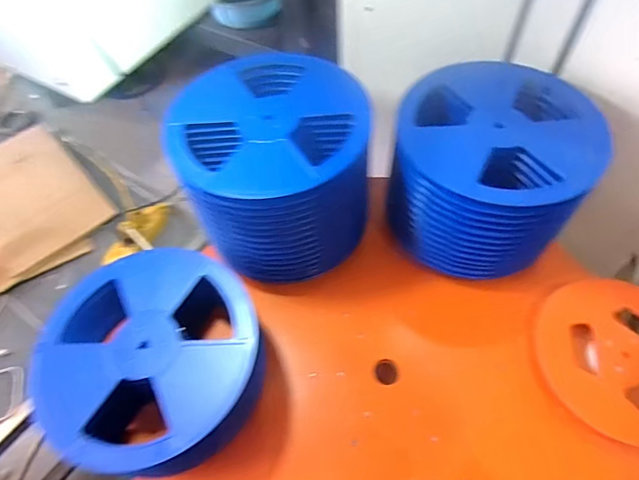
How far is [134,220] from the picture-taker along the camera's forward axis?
3.055 feet

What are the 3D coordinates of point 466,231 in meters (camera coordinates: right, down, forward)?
(0.238, -0.014, 0.698)

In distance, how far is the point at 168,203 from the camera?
1.000m

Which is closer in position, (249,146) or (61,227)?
(249,146)

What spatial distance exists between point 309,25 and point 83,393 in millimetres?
1447

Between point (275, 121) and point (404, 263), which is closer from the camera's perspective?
point (275, 121)

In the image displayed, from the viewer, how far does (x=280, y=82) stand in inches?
28.89

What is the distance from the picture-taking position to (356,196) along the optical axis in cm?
78.1

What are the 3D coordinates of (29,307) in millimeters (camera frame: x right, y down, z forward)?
(-588, 136, 873)

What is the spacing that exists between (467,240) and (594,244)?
0.494 meters

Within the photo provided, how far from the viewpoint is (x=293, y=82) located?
73.3cm

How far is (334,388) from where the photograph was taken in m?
0.734

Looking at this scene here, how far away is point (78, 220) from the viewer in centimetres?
105.5

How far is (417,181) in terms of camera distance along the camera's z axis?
0.682 m

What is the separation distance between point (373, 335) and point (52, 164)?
897 millimetres

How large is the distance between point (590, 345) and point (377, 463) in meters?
0.409

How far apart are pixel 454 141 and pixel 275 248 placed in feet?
1.140

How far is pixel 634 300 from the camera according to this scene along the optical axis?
2.415 ft

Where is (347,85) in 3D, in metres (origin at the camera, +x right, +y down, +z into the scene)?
(0.046, -0.250, 0.697)

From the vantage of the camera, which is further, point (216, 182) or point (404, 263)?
point (404, 263)

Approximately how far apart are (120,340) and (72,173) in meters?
0.658

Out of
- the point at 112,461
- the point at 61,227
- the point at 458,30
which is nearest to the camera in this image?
the point at 112,461

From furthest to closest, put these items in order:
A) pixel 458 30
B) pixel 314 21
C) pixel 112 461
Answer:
1. pixel 314 21
2. pixel 458 30
3. pixel 112 461
